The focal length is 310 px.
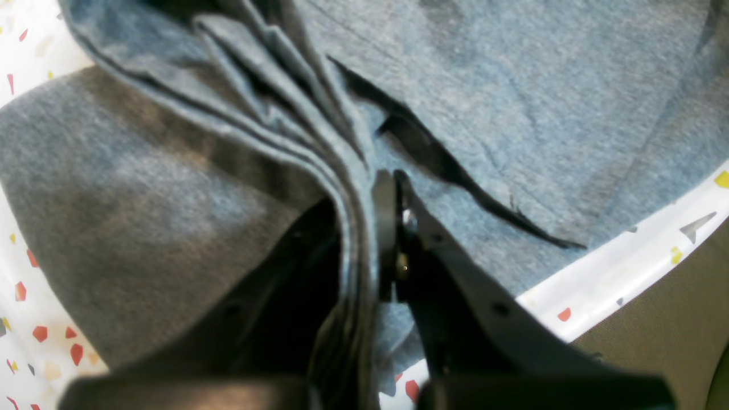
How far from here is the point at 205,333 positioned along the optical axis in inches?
2.21

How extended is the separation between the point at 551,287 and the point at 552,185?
1.97 inches

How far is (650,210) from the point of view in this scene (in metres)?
0.148

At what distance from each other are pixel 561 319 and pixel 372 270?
0.115 meters

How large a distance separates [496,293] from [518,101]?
0.326 ft

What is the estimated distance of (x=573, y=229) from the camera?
134mm

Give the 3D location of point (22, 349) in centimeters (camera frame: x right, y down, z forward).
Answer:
(-18.8, 7.7, 16.3)

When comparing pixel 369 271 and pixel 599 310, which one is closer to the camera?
pixel 369 271

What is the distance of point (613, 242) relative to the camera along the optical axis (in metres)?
0.149

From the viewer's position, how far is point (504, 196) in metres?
0.130

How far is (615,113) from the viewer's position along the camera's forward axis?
0.460 ft

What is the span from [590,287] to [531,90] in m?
0.098

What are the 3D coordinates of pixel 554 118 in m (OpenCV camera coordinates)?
(0.080, -0.039, 0.134)

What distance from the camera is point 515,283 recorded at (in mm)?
133

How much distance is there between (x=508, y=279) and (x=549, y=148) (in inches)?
2.33

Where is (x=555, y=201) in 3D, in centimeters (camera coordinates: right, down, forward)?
(7.9, -0.3, 13.2)

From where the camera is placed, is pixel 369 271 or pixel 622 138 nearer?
pixel 369 271

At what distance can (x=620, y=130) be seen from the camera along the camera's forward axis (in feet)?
0.463

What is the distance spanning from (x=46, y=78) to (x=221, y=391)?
0.712 ft

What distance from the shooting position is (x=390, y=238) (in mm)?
95

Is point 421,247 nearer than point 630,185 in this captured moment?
Yes
